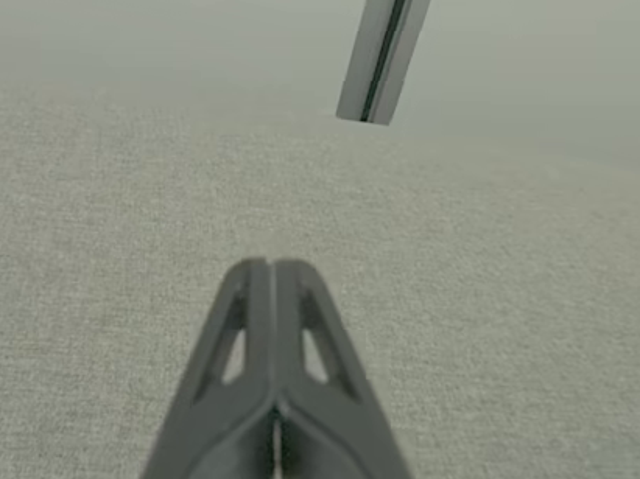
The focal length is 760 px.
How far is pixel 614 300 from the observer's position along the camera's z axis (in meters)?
0.368

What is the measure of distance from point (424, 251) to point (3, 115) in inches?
9.24

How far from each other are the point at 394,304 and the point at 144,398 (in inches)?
4.65

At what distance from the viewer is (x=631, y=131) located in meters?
0.907

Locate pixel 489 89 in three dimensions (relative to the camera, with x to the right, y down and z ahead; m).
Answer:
(0.188, -0.167, 0.857)

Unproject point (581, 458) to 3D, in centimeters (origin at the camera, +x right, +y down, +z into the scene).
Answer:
(9.2, 7.8, 27.5)

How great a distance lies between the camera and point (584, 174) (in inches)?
20.42

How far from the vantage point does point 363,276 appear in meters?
0.336

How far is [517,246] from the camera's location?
0.394 metres

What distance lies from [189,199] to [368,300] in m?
0.101

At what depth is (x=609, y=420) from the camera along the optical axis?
11.61 inches

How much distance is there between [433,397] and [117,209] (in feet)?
0.526

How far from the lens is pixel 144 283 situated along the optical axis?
29.7 centimetres

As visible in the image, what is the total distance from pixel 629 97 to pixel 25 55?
26.21 inches

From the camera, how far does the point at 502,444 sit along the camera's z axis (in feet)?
0.893

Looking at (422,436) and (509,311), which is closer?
(422,436)

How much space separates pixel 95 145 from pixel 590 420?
26.9 cm

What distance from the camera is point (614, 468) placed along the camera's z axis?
27.5 centimetres

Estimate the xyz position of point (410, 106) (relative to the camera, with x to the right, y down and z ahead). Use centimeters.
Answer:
(10.0, -14.9, 85.8)

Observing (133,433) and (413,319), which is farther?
(413,319)
